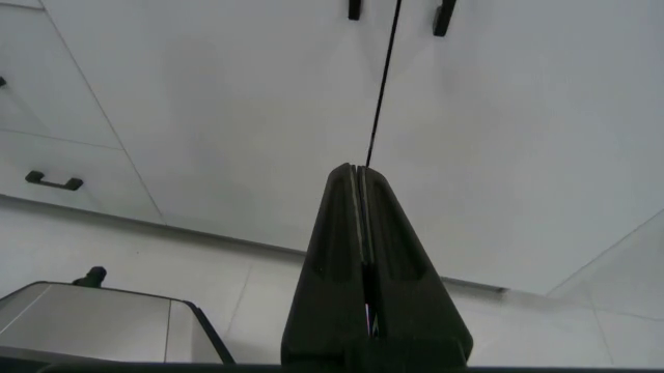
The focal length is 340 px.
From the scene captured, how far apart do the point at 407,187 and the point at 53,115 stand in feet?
1.788

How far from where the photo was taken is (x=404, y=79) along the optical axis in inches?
15.12

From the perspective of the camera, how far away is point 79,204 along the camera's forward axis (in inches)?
27.53

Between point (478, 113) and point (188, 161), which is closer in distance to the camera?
point (478, 113)

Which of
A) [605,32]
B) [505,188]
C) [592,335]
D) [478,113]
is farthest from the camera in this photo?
[592,335]

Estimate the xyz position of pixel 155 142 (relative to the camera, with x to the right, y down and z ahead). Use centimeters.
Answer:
(-26.9, -7.1, 51.9)

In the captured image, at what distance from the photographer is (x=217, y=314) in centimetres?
68.5

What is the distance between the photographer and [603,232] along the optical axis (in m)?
0.527

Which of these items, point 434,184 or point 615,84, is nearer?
point 615,84

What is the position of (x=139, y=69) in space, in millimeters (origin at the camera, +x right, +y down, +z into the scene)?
(-239, -149, 423)

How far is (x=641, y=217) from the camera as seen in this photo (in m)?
0.489

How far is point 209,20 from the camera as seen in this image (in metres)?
0.362

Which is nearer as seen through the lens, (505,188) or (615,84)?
(615,84)

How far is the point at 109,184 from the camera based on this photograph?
62.8cm

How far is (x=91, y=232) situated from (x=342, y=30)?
758 millimetres

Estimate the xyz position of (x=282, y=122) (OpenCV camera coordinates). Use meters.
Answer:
(-0.064, -0.088, 0.456)

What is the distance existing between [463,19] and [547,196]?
0.993 feet

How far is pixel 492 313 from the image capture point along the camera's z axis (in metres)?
0.740

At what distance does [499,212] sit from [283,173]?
343mm

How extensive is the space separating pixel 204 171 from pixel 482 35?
436 millimetres

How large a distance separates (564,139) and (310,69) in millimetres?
320

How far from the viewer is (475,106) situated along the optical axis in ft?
1.305

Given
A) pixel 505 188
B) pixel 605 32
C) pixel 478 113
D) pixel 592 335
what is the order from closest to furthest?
pixel 605 32 → pixel 478 113 → pixel 505 188 → pixel 592 335
